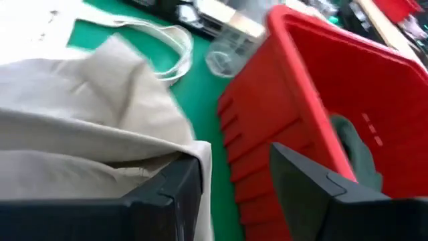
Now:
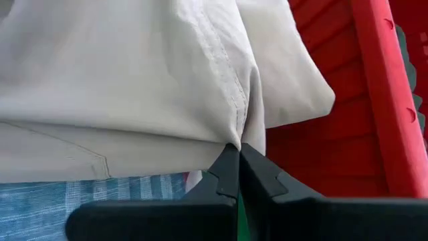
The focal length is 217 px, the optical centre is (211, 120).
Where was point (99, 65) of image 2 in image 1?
out of view
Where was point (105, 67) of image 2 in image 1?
out of view
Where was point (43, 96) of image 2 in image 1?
out of view
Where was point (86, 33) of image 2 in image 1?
out of view
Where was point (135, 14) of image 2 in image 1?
out of view
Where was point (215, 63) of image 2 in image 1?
out of view
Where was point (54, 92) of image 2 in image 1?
out of view
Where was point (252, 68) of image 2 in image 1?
out of view
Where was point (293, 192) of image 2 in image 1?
on the gripper
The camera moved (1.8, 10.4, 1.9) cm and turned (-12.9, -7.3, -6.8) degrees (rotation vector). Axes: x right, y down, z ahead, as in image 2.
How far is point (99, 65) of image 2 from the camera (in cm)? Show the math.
In image 1: out of view, so can't triangulate
Depth ≈ 11.9 cm
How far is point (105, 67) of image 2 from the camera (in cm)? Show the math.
In image 1: out of view, so can't triangulate
Depth ≈ 11.9 cm
